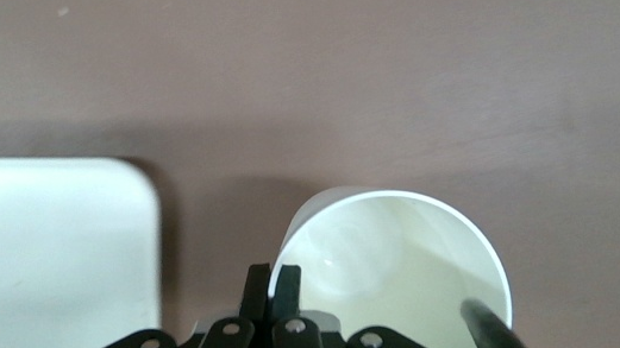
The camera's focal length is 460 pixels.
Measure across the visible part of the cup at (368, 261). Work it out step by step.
True size ≈ 7.2 cm
Edge pixels: (286, 237), (511, 304)
Apparent size = √((511 − 286)² + (304 − 237)²) = 235 px
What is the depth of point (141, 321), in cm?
26.8
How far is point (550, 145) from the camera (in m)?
0.270
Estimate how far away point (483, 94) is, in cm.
27.2
